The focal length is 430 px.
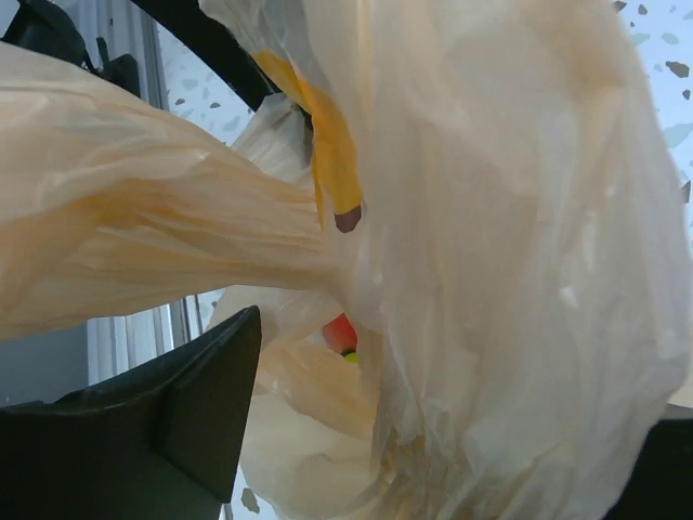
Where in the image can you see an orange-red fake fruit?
[340, 334]

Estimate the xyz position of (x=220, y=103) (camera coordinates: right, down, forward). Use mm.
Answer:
(-141, -171, 444)

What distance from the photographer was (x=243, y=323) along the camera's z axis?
12.6 cm

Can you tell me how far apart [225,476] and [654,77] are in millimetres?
394

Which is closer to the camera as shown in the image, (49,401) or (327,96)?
(327,96)

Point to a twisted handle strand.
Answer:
(162, 228)

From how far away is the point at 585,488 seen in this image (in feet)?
0.202

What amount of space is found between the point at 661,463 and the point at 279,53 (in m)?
0.103

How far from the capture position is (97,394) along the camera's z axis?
7.5cm

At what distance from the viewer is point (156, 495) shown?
0.073 meters

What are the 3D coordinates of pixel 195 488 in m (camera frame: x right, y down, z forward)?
(-0.034, 0.047, 0.089)

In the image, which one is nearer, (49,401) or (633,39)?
(633,39)

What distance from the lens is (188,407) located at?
0.279 ft

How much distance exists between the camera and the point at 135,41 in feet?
1.689

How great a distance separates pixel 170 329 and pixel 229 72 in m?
0.313

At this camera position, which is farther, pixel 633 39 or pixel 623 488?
pixel 633 39

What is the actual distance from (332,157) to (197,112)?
1.312 ft

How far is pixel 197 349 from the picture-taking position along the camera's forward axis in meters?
0.103

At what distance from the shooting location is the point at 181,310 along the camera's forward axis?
14.82 inches
